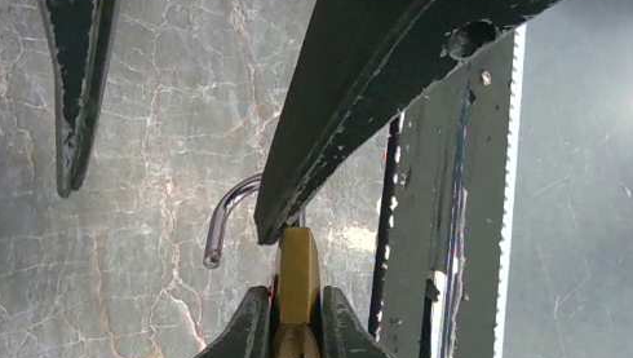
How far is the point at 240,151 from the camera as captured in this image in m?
0.310

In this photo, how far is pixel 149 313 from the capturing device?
0.873 feet

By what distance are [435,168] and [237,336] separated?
1.034ft

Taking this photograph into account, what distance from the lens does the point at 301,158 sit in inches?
5.18

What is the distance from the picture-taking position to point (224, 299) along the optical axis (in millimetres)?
290

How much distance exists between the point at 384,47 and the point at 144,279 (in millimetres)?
200

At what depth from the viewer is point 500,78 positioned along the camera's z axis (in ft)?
1.493

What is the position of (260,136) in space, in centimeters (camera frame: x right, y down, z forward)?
(-3.2, -2.4, 31.9)

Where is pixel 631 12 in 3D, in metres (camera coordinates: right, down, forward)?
(0.329, -0.173, 0.607)

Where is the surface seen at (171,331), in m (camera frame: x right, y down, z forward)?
(-0.073, 0.076, 0.271)

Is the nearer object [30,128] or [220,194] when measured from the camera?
[30,128]

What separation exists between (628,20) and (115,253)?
0.576 m

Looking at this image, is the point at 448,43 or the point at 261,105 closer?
the point at 448,43

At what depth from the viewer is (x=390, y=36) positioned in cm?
10.6

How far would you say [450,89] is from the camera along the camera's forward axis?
0.419 m

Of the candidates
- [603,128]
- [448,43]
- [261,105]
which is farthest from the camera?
[603,128]

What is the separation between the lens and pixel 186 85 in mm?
297

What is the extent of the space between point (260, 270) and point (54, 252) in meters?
0.107

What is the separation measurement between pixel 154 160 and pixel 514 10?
215 millimetres

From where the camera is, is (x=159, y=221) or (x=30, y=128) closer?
(x=30, y=128)

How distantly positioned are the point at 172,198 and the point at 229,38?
97 mm

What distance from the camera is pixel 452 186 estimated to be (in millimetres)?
409

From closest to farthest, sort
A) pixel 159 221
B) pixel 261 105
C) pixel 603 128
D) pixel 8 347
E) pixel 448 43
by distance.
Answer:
pixel 448 43 < pixel 8 347 < pixel 159 221 < pixel 261 105 < pixel 603 128
